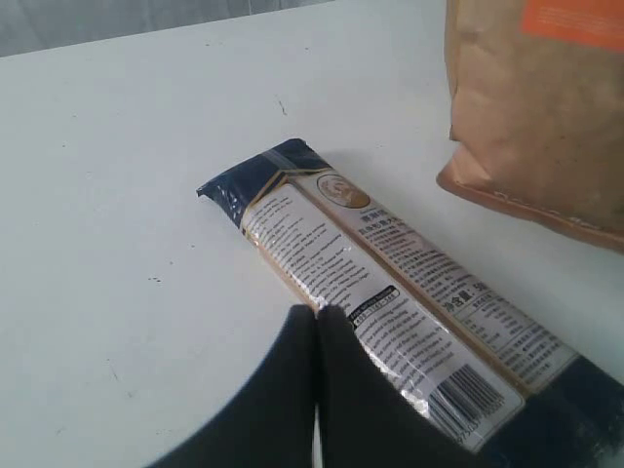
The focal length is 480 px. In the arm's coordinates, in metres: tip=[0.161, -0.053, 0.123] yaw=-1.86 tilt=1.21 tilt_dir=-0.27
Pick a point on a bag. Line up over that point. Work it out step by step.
Bag: at (538, 99)
Going straight down, the gripper lands: below the picture
Offset right in the picture ≈ 0.116 m
Offset up in the picture ≈ 0.158 m
Picture right, in the arm's axes = (cos(yaw), sin(yaw)) = (cos(-1.86), sin(-1.86)) = (-0.285, -0.958)
Picture up, in the arm's axes = (-sin(yaw), cos(yaw)) = (0.958, -0.285)
Move = offset right * picture right + offset up * picture up = 0.116 * (-0.285, -0.958) + 0.158 * (0.958, -0.285) = (0.118, -0.156) m
Goal = tip + move = (0.161, -0.053) + (0.118, -0.156) = (0.279, -0.209) m
Distance to move = sqrt(0.118^2 + (-0.156)^2) = 0.196 m
Lined up before the move (within 0.02 m)? 0.196 >= 0.02, so no
